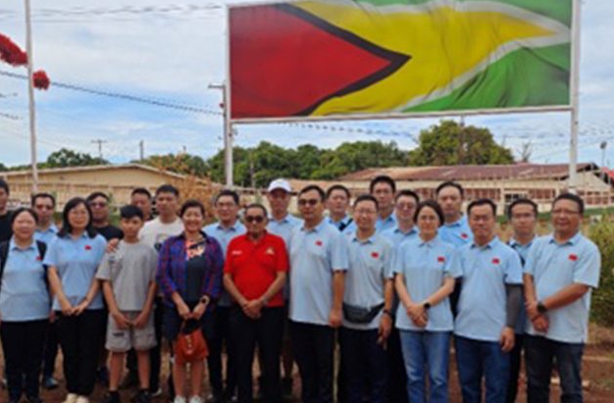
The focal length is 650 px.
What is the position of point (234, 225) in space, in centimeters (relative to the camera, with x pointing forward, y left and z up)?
(505, 56, -18)

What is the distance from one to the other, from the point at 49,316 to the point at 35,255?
18.7 inches

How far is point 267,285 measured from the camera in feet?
14.9

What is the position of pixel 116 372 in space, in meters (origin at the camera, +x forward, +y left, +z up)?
(4.85, 1.43, -1.28)

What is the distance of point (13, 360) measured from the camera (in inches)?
191

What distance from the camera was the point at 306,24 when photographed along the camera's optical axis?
8344mm

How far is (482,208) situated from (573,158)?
395 centimetres

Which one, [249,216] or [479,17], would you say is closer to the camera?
[249,216]

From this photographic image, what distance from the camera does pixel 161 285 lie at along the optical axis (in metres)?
4.64

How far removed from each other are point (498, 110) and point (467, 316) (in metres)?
4.23

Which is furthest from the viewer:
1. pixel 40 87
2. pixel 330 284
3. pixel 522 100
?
pixel 40 87

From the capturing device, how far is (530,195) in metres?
8.60

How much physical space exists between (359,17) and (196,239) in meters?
4.57

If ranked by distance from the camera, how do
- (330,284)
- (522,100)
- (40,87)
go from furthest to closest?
(40,87), (522,100), (330,284)

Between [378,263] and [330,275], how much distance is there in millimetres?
341

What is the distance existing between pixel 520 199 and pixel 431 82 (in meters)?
3.94

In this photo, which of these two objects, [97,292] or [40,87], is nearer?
[97,292]

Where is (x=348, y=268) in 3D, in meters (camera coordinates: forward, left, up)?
(4.45, -0.28, -0.46)

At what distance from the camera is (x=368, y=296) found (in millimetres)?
4404

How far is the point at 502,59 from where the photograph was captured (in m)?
7.66

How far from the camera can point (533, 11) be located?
294 inches

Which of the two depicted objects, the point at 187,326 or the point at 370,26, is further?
the point at 370,26

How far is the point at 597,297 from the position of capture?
6.06 meters
